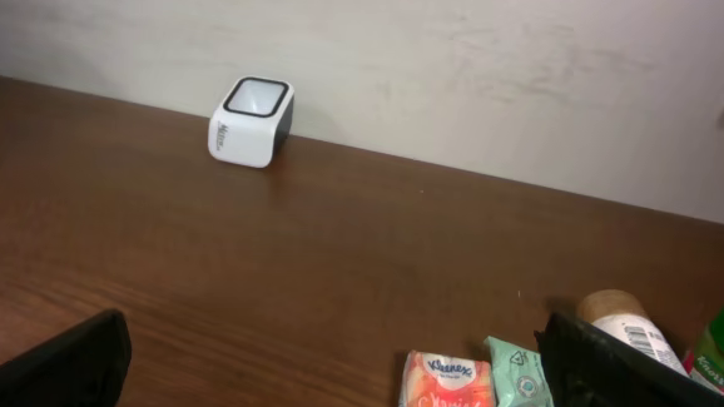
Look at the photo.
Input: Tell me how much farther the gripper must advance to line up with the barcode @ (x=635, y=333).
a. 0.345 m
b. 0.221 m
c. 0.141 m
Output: c. 0.141 m
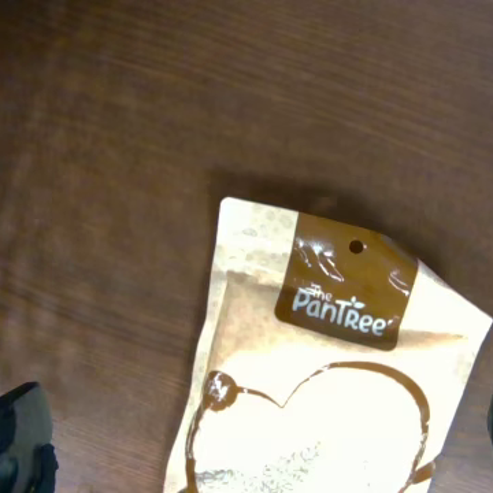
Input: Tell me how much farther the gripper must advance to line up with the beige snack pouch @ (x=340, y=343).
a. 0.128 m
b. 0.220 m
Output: a. 0.128 m
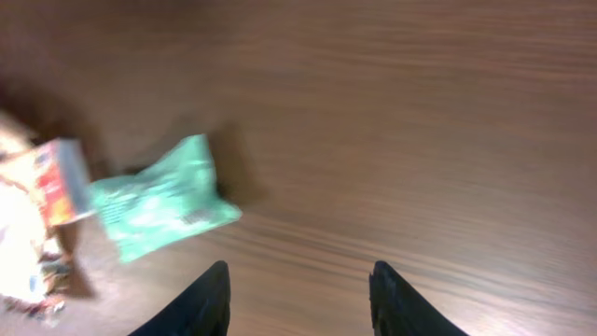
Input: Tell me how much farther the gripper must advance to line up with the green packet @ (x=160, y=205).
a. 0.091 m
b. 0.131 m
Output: b. 0.131 m
